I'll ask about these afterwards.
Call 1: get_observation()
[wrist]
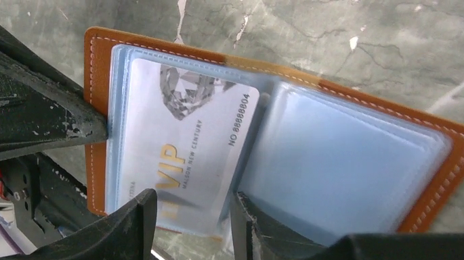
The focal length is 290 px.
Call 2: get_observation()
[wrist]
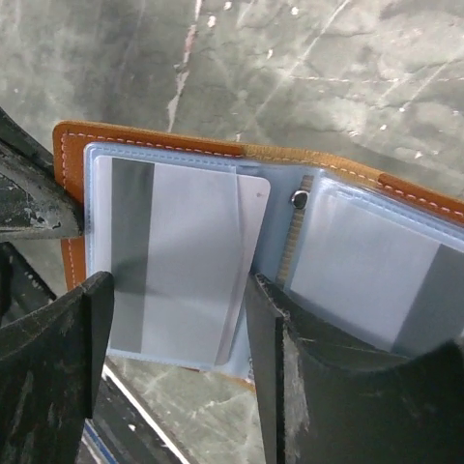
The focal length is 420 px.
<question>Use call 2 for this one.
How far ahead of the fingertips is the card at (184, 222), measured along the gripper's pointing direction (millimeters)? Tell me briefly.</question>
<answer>About 5 mm, forward only.</answer>
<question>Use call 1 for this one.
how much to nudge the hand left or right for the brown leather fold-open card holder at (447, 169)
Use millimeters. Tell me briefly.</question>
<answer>91 mm right or so.</answer>
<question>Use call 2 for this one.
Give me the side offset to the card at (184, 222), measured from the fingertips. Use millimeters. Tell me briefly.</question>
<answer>Best guess: 2 mm right.</answer>
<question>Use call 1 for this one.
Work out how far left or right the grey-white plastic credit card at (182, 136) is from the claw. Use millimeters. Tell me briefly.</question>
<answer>My estimate is 4 mm left.</answer>
